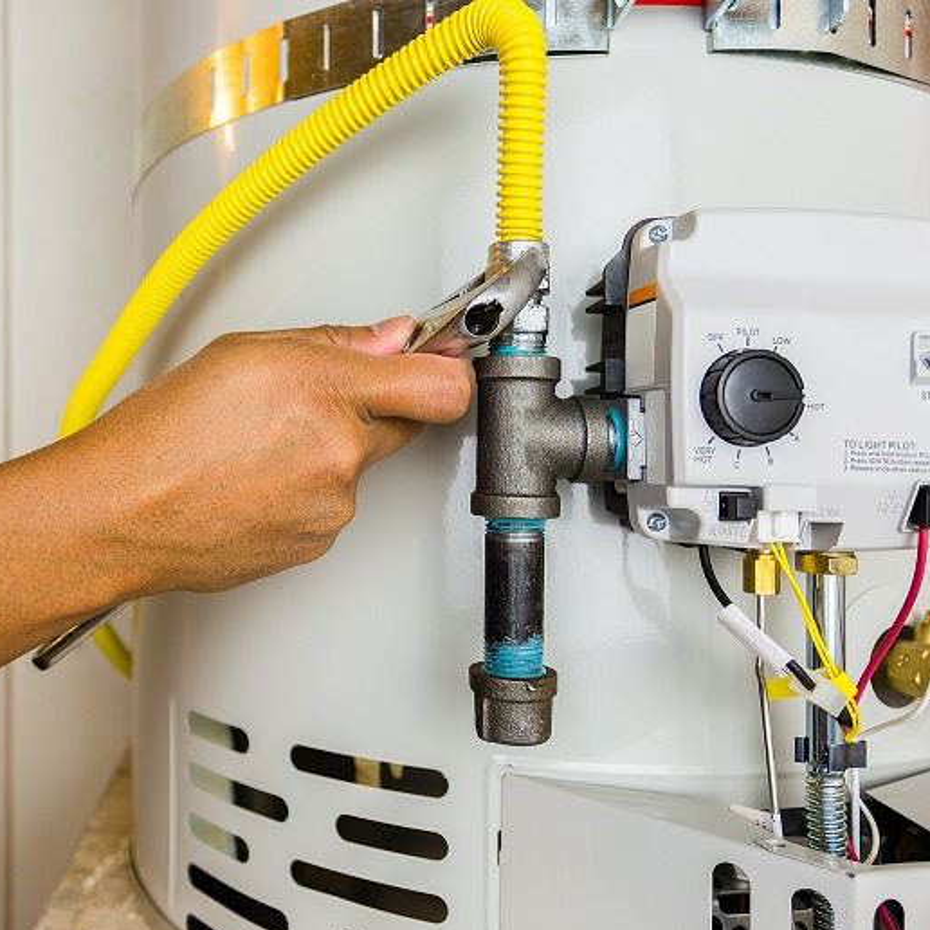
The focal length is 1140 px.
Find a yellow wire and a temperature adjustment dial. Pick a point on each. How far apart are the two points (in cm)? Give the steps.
Yellow wire: pixel (819, 640), depth ≈ 41.8 cm
Temperature adjustment dial: pixel (752, 397), depth ≈ 40.5 cm
Difference in the image plane ≈ 9.3 cm
Depth difference = 41.8 − 40.5 = 1.3 cm
Distance = √(difference in the image plane² + depth difference²) = √(9.3² + 1.3²) = 9.4 cm
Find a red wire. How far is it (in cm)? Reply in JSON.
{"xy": [900, 617], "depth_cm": 42.4}
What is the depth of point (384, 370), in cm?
44.3
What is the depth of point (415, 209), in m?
0.488
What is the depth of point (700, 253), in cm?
42.5
